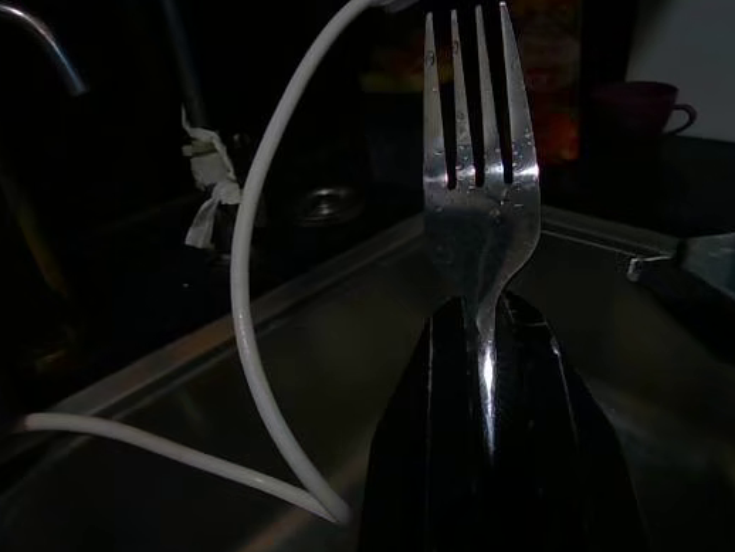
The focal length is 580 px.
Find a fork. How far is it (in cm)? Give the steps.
Pixel: (481, 229)
Opposite edges: (424, 231), (539, 231)
Span in the image = 539 - 424 = 115 px
Physical span ≈ 2.1 cm
Distance = focal length × physical span / span in the image = 580 × 2.1 / 115 = 10.6 cm
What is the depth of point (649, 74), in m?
0.700
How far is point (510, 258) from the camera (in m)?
0.100
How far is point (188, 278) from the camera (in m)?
0.467
